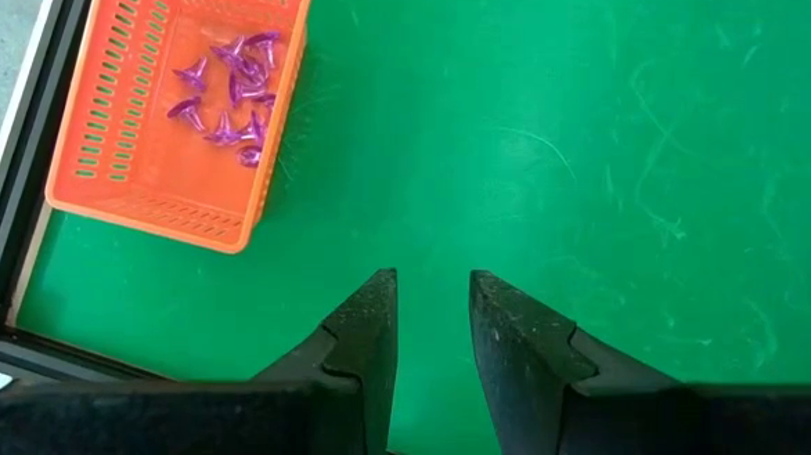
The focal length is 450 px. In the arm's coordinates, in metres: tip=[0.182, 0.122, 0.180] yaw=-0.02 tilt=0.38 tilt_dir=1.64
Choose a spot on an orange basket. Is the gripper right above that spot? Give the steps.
Orange basket: pixel (176, 101)
Where the gripper would land: (421, 248)
Error right in the picture ≈ -0.158 m
Error up in the picture ≈ 0.096 m
Picture right, in the arm's axes = (cos(yaw), sin(yaw)) = (cos(-0.02), sin(-0.02)) = (1.000, -0.020)
Picture up, in the arm's axes = (-sin(yaw), cos(yaw)) = (0.020, 1.000)
Move = error right × picture right + error up × picture up = -0.158 × (1.000, -0.020) + 0.096 × (0.020, 1.000) = (-0.156, 0.099) m
New position = tip + move = (0.182, 0.122) + (-0.156, 0.099) = (0.026, 0.221) m
Length of the move = √((-0.156)² + 0.099²) = 0.185 m
Lined up (within 0.02 m)? 0.185 ≥ 0.02, so no
